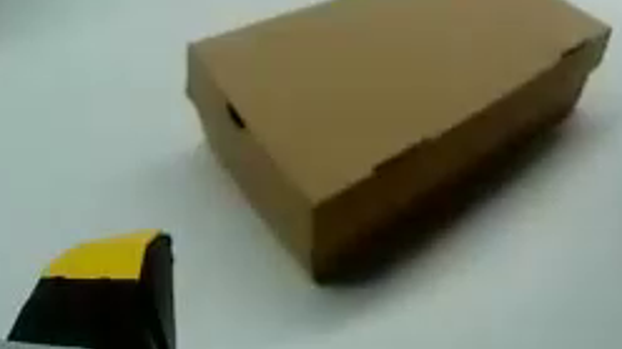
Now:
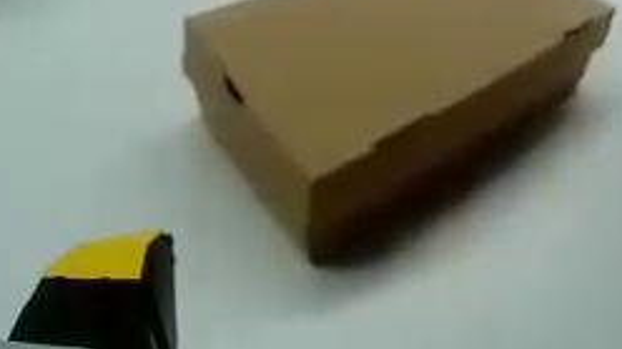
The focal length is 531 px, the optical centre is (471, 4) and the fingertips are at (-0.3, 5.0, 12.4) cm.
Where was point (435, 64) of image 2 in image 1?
[434, 84]
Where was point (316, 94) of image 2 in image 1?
[318, 119]
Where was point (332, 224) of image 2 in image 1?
[335, 247]
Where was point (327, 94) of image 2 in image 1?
[328, 119]
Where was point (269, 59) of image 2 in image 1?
[272, 83]
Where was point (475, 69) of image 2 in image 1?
[473, 91]
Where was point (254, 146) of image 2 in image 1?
[257, 170]
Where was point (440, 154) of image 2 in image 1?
[440, 175]
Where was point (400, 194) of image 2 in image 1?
[401, 214]
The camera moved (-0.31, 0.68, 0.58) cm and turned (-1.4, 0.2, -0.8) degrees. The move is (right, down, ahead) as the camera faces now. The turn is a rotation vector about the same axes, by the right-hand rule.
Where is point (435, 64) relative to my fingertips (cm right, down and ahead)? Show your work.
In image 1: (434, 84)
Lens distortion: small
With the camera's turn undone = (434, 84) rotated by (1.4, -0.2, 0.8) degrees = (431, 70)
Shift in y = 70 - 64 = 6 px, too small to triangulate
Estimated depth ≈ 33.0 cm
Right of the camera = (x - centre x) × depth / focal length = (435 - 471) × 33.0 / 531 = -2.2 cm
Down from the camera = (y - centre y) × depth / focal length = (64 - 4) × 33.0 / 531 = 3.7 cm
Offset = (right, down, depth) - fingertips = (-2.2, 3.7, 33.0) - (-0.3, 5.0, 12.4) = (-1.9, -1.3, 20.6) cm
If I closed now, would that point be between the fingertips? no
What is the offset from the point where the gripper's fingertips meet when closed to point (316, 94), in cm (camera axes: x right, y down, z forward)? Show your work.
In image 1: (318, 119)
Lens distortion: small
With the camera's turn undone = (318, 119) rotated by (1.4, -0.2, 0.8) degrees = (315, 103)
Shift in y = 103 - 94 = 9 px, too small to triangulate
Estimated depth ≈ 28.3 cm
Right of the camera ≈ -8.6 cm
Down from the camera ≈ 5.0 cm
Offset = (right, down, depth) - fingertips = (-8.6, 5.0, 28.3) - (-0.3, 5.0, 12.4) = (-8.3, 0.0, 15.9) cm
If I closed now, would that point be between the fingertips? no
